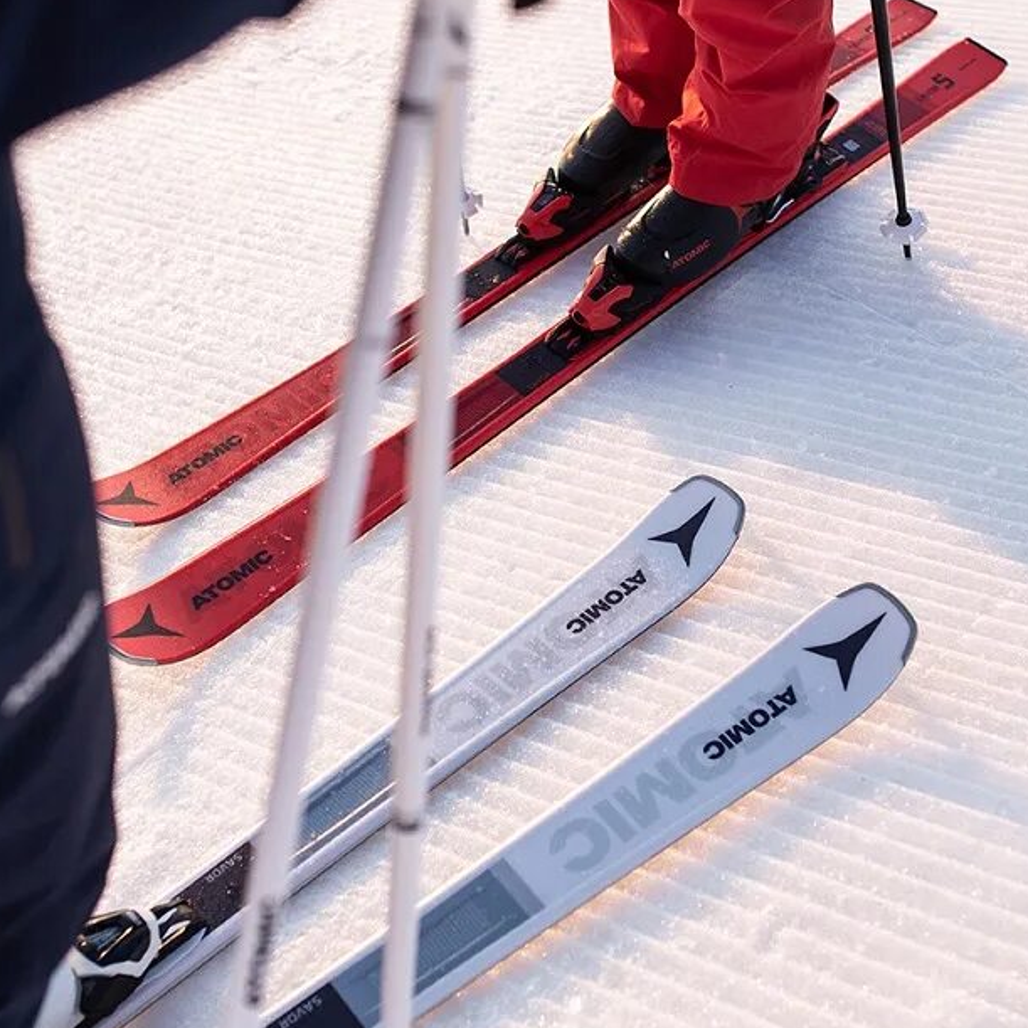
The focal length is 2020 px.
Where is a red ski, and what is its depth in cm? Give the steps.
Pixel: (492, 402)
Endpoints: (121, 657), (991, 56)
Apparent size = sqrt((991 - 121)**2 + (657 - 56)**2) = 1057 px
Physical size ~ 140.0 cm
Depth = focal length * physical size / apparent size = 2020 * 140.0 / 1057 = 267.5 cm
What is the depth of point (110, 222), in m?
3.247
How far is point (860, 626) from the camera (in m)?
2.359
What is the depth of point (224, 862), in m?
2.232
